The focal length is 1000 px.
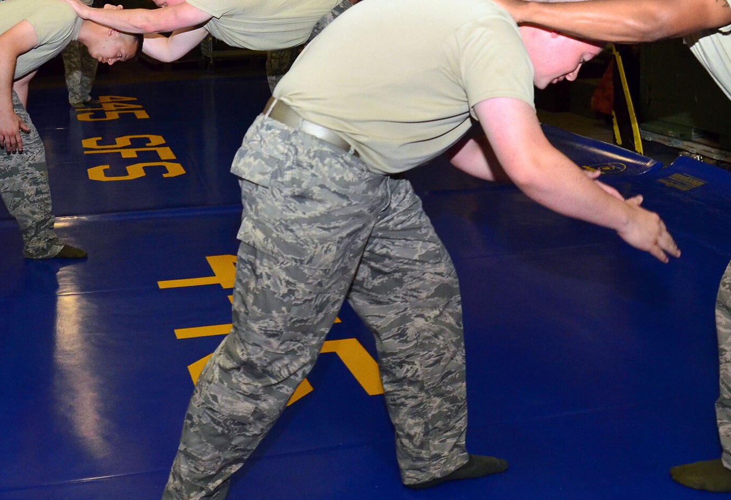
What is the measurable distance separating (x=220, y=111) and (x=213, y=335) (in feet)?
20.4

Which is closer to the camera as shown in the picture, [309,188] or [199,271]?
[309,188]

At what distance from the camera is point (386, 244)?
2.57 meters

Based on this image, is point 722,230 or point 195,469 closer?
point 195,469

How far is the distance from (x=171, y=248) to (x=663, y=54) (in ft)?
13.3

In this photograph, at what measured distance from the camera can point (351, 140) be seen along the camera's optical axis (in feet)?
7.62

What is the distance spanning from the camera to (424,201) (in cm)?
621

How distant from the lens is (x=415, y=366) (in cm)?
271

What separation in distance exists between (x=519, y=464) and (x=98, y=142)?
20.4 ft

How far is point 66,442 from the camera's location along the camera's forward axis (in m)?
3.26

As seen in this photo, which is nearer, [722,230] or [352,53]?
[352,53]

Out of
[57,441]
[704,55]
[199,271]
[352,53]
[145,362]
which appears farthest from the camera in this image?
[199,271]

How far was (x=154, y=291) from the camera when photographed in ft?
15.5

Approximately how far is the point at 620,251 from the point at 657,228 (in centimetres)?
297

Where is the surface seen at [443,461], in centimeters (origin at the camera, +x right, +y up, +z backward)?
(22, -60, -287)

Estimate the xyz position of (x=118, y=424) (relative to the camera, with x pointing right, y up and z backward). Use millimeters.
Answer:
(-817, -577, -3369)

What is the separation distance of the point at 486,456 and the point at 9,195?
3.05 m

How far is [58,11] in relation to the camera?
445cm

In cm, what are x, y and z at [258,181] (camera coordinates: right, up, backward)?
(-25, 16, -234)

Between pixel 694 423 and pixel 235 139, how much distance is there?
5821 millimetres

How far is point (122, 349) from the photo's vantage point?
13.2ft

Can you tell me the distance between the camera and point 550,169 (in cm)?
202

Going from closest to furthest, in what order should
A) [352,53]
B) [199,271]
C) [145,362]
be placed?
[352,53] < [145,362] < [199,271]
